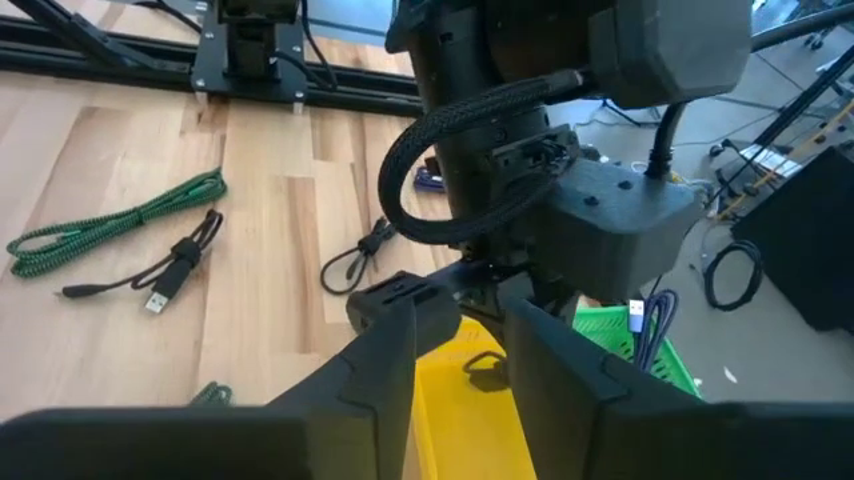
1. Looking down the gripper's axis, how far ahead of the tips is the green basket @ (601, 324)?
24.9 cm.
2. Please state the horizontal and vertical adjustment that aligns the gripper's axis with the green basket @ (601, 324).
15.2 cm to the right, then 15.4 cm down.
